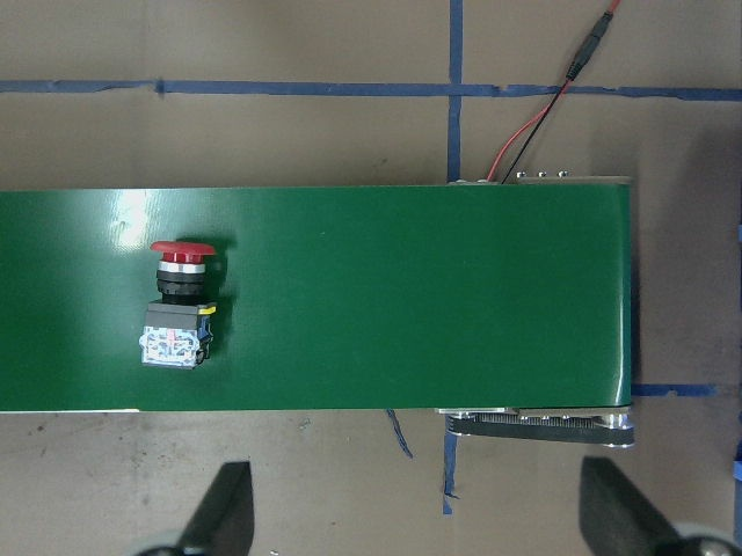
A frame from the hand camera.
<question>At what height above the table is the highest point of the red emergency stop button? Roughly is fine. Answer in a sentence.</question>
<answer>The top of the red emergency stop button is 86mm above the table.</answer>
